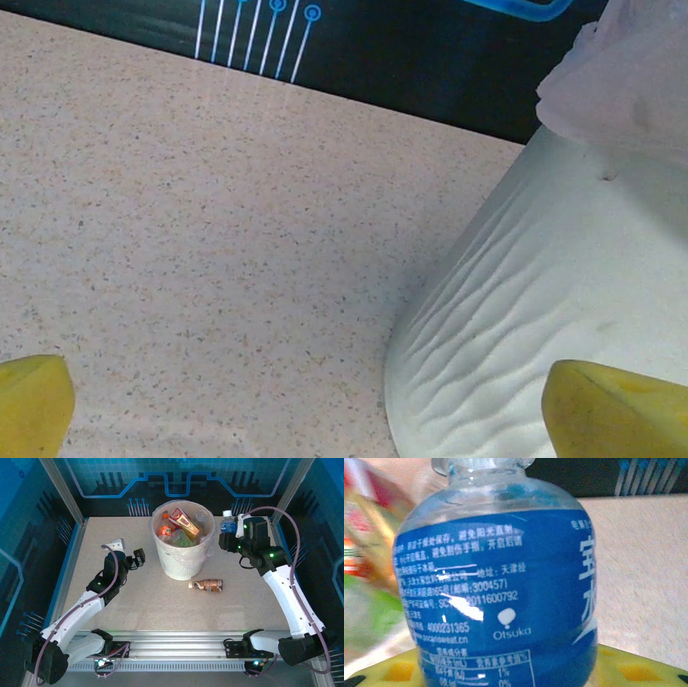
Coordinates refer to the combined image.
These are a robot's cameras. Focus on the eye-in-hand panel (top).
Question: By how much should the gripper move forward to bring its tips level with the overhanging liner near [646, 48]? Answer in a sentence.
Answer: Looking down the gripper's axis, the fingertips are behind the overhanging liner near [646, 48] by 8.1 centimetres.

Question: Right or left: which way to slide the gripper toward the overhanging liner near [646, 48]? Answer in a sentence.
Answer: With respect to the fingers, the overhanging liner near [646, 48] is located on the right.

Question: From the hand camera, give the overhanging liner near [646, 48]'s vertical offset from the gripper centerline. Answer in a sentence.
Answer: The TCP, moving up or down in the tool frame to center on the overhanging liner near [646, 48], needs to go 5.1 centimetres up.

